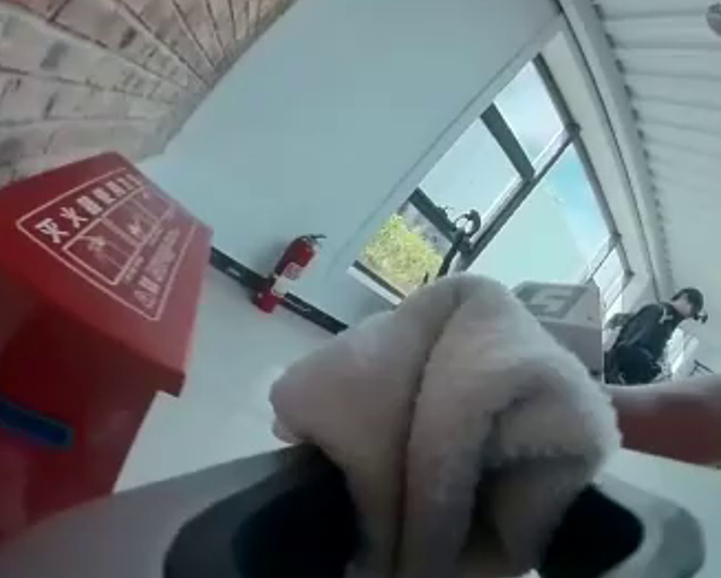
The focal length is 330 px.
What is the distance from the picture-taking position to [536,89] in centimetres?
211.3

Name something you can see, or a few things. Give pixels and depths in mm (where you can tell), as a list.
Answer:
- cloth [459,446]: 73 mm
- box [60,298]

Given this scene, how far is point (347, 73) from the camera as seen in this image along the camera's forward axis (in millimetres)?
1510

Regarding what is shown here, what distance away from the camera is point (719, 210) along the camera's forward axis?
186.8cm

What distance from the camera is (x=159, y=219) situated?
0.386 metres

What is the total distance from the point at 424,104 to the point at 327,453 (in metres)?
1.955

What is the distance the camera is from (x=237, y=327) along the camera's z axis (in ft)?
4.698

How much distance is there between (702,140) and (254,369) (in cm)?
328.4

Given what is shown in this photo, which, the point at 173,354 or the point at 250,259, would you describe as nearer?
the point at 173,354

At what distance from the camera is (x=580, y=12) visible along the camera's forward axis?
4.820ft

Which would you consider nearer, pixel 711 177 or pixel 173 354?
pixel 173 354

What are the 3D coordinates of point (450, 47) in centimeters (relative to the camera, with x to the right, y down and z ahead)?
(45.9, -136.8, 156.5)

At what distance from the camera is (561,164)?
2513 millimetres

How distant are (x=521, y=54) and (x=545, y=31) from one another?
285 mm

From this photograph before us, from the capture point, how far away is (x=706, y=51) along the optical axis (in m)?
1.047

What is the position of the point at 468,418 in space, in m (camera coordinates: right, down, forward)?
(0.025, 0.031, 0.074)

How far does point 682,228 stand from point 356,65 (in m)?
3.619

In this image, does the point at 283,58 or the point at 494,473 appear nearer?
the point at 494,473
